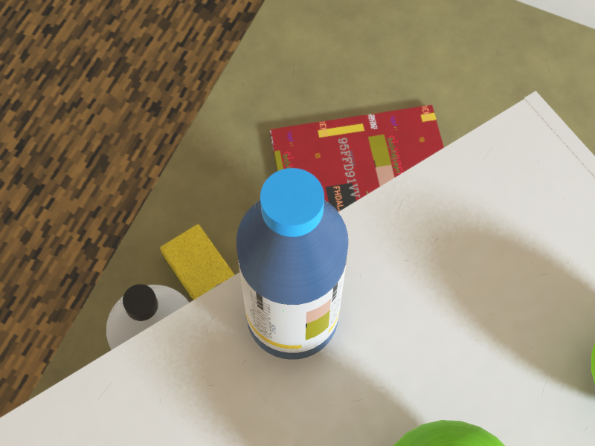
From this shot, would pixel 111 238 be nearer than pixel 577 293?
No

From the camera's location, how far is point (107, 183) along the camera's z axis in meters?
2.001

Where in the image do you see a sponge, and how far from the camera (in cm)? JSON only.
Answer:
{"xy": [195, 262], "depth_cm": 115.9}

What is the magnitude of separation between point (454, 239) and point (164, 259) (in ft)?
2.083

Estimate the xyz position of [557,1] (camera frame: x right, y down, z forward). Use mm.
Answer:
(370, -316, 1329)

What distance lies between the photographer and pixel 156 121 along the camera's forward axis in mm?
2065

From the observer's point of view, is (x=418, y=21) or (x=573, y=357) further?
(x=418, y=21)

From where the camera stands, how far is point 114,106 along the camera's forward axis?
2.080 metres

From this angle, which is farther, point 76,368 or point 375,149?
point 375,149

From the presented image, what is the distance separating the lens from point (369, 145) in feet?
4.082

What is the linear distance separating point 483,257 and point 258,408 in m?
0.177

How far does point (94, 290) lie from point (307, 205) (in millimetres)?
791

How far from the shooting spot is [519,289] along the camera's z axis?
23.69 inches

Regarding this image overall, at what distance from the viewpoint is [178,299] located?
35.74 inches

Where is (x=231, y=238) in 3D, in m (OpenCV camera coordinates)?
(-0.085, 0.021, 1.205)

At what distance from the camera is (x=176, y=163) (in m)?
1.251

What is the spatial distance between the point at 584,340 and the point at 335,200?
0.645 meters

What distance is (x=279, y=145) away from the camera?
1.244 metres
